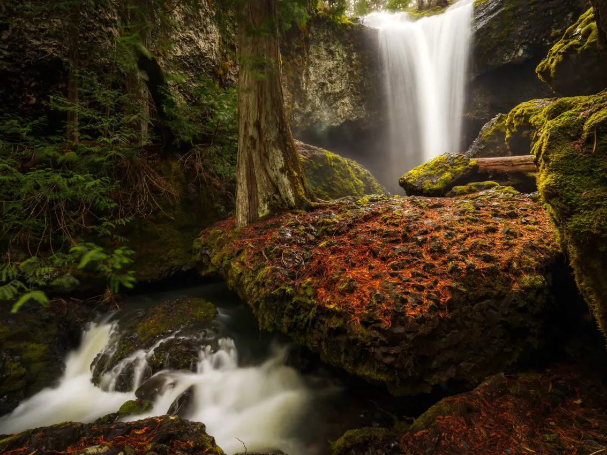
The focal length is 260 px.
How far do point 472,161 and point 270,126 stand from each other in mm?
4804

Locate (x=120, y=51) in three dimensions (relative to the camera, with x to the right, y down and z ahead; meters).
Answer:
(-3.32, -3.19, 4.59)

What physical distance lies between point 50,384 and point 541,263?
6.17 m

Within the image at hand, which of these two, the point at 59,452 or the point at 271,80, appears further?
the point at 271,80

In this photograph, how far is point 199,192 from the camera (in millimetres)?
5907

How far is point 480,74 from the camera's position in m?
12.8

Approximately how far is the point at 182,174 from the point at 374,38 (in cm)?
1323

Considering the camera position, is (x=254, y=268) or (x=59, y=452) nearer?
(x=59, y=452)

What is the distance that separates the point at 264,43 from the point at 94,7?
4058mm

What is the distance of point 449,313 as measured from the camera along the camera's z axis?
222 centimetres

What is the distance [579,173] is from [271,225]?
11.0 feet

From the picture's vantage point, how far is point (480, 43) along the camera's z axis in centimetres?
1215

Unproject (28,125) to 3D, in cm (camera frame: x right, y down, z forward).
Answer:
(-444, -165, 408)

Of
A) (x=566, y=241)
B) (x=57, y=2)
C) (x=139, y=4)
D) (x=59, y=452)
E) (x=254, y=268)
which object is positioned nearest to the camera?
(x=59, y=452)

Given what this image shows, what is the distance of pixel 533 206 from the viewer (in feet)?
11.6

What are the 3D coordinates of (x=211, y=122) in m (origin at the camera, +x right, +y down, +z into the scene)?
(-2.03, -2.31, 5.61)

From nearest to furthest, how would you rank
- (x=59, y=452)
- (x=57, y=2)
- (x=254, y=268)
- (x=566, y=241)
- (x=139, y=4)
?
(x=59, y=452) < (x=566, y=241) < (x=254, y=268) < (x=57, y=2) < (x=139, y=4)

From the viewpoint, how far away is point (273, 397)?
324 centimetres

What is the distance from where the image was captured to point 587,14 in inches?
236

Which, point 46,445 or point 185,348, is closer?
point 46,445

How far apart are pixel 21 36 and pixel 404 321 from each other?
775 cm

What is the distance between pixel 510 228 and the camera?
3073 millimetres

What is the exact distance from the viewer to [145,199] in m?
5.07
